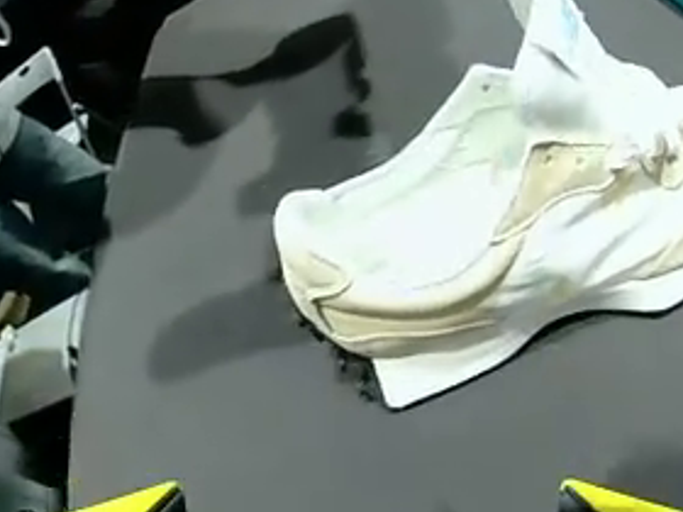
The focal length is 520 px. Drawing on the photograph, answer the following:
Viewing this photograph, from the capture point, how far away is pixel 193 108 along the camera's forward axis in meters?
0.576

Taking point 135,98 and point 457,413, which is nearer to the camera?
point 457,413

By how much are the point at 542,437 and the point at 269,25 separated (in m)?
0.601

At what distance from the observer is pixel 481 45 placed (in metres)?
0.431

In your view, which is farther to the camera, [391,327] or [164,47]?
[164,47]

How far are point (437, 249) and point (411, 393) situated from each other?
81 mm

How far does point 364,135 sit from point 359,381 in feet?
0.696

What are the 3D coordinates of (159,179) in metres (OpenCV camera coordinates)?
(-0.189, -0.082, 0.513)

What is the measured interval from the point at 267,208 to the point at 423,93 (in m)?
0.161

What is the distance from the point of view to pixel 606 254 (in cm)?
21.3

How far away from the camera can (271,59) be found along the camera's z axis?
0.569 m

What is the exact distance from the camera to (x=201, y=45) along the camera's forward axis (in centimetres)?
69.8

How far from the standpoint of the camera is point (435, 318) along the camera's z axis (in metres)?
0.218

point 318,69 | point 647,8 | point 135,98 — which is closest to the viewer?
point 647,8

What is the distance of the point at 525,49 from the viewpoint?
16.6 cm

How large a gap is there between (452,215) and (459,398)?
0.097 meters

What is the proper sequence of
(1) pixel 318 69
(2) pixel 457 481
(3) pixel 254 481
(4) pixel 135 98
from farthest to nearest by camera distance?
(4) pixel 135 98 > (1) pixel 318 69 > (3) pixel 254 481 > (2) pixel 457 481

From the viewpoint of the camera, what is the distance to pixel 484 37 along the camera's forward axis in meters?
0.435

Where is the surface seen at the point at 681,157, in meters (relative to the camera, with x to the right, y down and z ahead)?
(0.163, -0.052, 0.209)

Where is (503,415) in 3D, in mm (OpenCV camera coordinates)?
(82, 80, 244)

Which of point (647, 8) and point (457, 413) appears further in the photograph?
point (647, 8)

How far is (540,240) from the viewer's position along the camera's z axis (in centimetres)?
20.0

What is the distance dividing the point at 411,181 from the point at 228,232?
21.0 centimetres
